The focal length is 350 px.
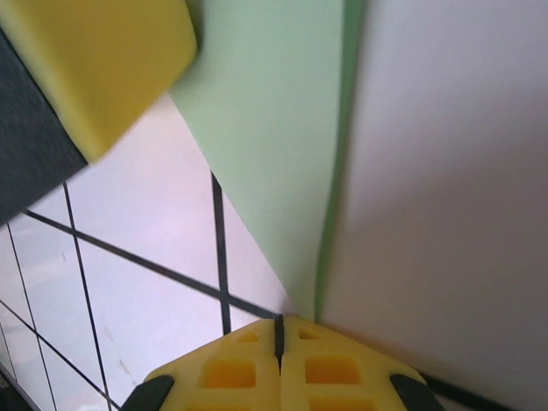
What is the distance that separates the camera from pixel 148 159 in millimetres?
113

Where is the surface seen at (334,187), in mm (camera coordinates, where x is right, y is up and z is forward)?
(13, 4, 75)

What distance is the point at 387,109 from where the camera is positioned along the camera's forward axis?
6.5 cm

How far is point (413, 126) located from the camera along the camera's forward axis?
63 millimetres

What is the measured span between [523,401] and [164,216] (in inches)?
4.06

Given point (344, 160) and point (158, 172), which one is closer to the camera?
point (344, 160)

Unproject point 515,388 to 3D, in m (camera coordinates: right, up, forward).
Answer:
(0.044, -0.034, 0.063)

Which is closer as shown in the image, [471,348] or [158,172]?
[471,348]

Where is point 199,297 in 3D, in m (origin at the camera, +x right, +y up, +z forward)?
(-0.025, -0.031, 0.115)

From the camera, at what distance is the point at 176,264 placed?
0.12 meters

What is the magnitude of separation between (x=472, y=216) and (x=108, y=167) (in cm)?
12.0

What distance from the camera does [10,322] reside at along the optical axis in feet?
0.95

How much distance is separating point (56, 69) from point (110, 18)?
14mm

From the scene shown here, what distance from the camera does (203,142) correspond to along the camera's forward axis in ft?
0.31

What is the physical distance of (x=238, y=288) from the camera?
0.10m

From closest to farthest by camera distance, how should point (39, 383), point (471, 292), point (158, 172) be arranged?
point (471, 292), point (158, 172), point (39, 383)

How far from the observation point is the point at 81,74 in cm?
6.4

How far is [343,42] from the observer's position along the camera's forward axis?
2.62 inches

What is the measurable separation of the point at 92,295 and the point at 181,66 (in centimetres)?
13.4

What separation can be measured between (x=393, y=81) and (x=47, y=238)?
195 millimetres

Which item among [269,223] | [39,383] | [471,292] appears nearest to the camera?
[471,292]

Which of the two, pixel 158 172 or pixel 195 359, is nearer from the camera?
pixel 195 359

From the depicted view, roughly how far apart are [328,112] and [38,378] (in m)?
0.33
